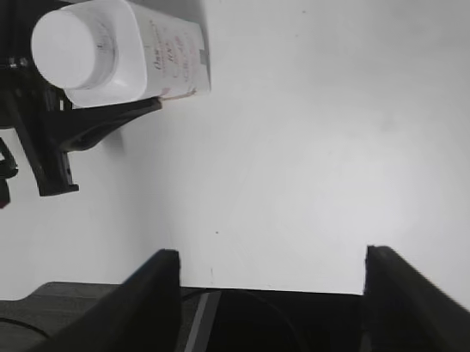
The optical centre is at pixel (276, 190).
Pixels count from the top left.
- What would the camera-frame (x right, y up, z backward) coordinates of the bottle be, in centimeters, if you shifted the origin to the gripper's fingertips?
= -8.6, 9.8, -10.2
